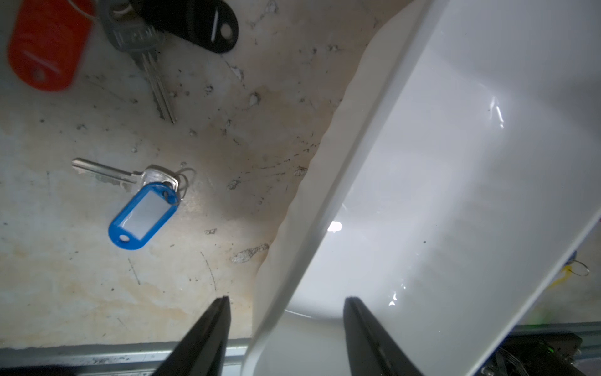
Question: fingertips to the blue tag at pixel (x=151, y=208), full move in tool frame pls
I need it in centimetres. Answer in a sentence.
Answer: Using the gripper's own axes, the move from the fingertips to the blue tag at pixel (x=151, y=208) is 8.6 centimetres to the left, 2.0 centimetres up and 4.6 centimetres forward.

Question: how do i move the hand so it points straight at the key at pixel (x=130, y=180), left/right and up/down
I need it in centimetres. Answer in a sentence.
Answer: The move is 9.5 centimetres to the left and 3.7 centimetres up.

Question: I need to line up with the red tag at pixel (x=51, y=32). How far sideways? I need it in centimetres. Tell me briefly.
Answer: 11.1 centimetres to the left, more or less.

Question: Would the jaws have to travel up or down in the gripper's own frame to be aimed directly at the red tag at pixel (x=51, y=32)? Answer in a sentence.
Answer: In the gripper frame, the vertical direction toward the red tag at pixel (x=51, y=32) is up.

